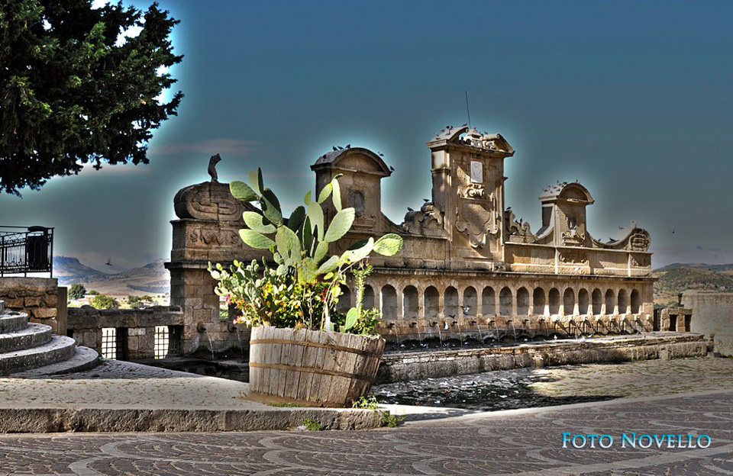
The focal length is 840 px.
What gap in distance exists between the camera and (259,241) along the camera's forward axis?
11.7 metres

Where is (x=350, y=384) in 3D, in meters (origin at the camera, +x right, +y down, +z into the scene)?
(-0.18, 1.72, 9.77)

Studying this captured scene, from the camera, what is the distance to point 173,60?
19656mm

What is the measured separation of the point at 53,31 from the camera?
1789 cm

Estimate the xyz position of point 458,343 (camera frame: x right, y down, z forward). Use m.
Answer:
(2.64, 3.03, 23.95)

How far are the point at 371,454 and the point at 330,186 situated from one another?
17.4 feet

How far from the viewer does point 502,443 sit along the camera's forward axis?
7980 millimetres

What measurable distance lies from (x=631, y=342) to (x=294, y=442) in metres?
20.5

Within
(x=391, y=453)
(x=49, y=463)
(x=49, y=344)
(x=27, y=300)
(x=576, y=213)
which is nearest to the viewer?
(x=49, y=463)

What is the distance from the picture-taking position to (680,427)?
9.16 meters

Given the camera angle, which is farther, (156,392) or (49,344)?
(49,344)

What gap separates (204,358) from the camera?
18.7 m

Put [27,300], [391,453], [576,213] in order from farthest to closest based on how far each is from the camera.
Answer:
[576,213], [27,300], [391,453]

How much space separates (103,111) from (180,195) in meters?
2.73

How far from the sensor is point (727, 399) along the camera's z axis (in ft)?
41.8

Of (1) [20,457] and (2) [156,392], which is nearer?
(1) [20,457]

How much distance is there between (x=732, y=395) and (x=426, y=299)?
37.3ft

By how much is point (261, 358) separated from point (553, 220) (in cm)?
1983

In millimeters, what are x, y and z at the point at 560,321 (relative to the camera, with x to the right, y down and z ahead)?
(6378, 2744, 27422)

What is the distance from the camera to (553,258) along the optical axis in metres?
27.9

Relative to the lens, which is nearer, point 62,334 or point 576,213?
point 62,334

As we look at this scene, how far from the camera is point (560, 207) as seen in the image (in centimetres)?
2855

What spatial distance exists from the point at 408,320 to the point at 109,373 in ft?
39.2
